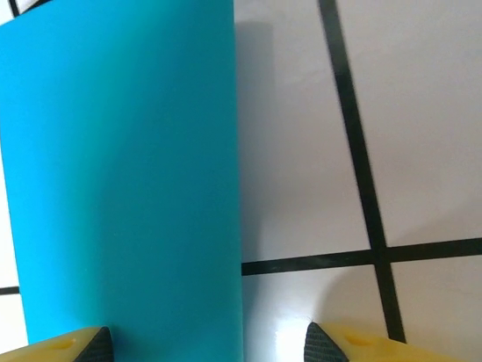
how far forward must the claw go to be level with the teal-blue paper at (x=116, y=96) 0.024m
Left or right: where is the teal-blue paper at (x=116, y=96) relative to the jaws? left
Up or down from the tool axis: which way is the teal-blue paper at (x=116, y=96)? up
